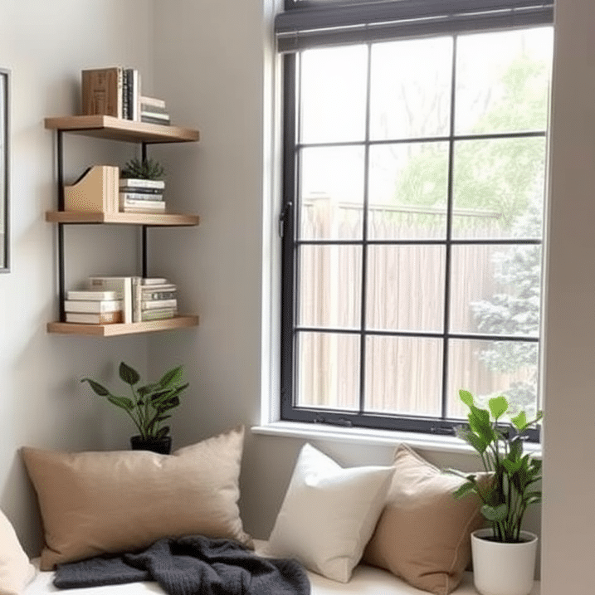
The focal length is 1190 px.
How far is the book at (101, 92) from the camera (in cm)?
362.1
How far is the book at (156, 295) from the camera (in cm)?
389.6
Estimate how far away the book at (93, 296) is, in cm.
365.2
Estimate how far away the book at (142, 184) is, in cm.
373.8
